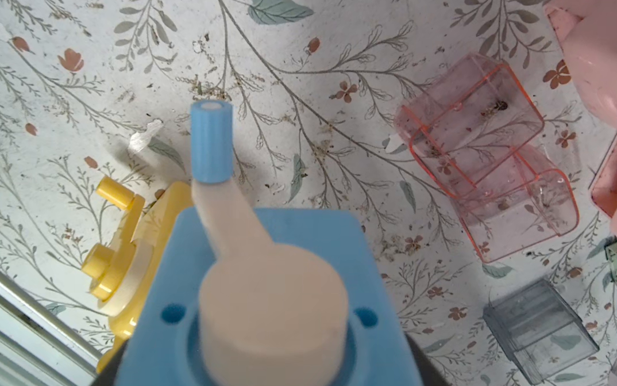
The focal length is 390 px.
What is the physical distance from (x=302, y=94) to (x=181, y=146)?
0.078m

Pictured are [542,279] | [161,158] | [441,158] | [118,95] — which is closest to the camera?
[118,95]

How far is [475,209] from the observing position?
0.282 metres

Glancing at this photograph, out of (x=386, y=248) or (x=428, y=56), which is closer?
(x=428, y=56)

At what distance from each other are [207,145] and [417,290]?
26.5 cm

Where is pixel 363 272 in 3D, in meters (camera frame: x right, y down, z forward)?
(0.012, 0.017, 0.096)

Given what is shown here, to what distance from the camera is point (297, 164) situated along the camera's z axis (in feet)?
0.796

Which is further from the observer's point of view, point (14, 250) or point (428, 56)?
point (14, 250)

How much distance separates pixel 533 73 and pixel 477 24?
48 mm

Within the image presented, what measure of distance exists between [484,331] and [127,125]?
13.12 inches

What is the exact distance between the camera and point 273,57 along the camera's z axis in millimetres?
201

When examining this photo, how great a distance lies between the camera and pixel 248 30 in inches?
7.48

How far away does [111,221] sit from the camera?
250mm

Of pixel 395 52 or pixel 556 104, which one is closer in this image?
pixel 395 52

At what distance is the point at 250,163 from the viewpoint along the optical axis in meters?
0.238

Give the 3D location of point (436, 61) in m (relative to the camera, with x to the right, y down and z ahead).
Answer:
(0.071, -0.070, 0.214)

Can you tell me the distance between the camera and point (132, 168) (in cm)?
22.9

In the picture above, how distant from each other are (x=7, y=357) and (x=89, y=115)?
23.1cm

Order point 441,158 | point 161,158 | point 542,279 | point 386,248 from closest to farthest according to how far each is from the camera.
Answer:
point 161,158
point 441,158
point 386,248
point 542,279

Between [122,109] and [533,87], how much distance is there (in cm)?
23.8

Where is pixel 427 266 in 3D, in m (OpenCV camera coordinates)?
(0.088, 0.049, 0.311)

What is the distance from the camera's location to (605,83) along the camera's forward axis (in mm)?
171

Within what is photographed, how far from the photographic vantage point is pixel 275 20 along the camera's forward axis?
0.189 metres
